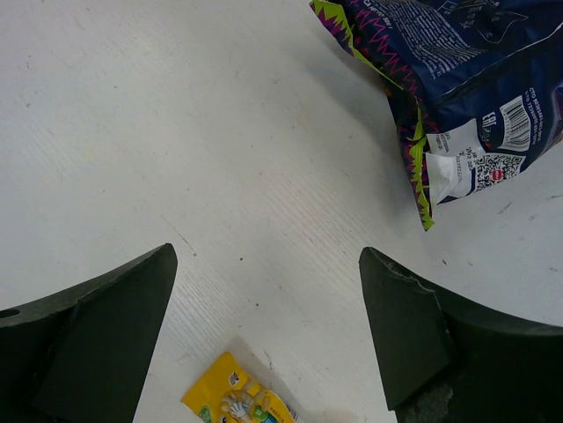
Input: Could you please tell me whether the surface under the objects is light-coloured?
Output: Yes, the surface is a pale, whitish colour.
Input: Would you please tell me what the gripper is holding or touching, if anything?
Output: The gripper is not holding anything, as the space between its two black fingers is empty.
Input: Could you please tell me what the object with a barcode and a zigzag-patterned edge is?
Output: It is a dark blue plastic packet that looks like a snack bag.
Input: Checking: how far is the spot at pixel column 49, row 312 from my camera right now (cm)? Return JSON.
Output: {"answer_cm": 7.6}
Input: Depth estimate for the spot at pixel column 42, row 197, please. Report lengths in cm. Return JSON.
Output: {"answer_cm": 27.4}
Input: Judging by depth only, is the yellow packet at column 242, row 401 nearer to the viewer than the dark blue snack bag at column 457, row 53? Return JSON.
Output: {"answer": false}
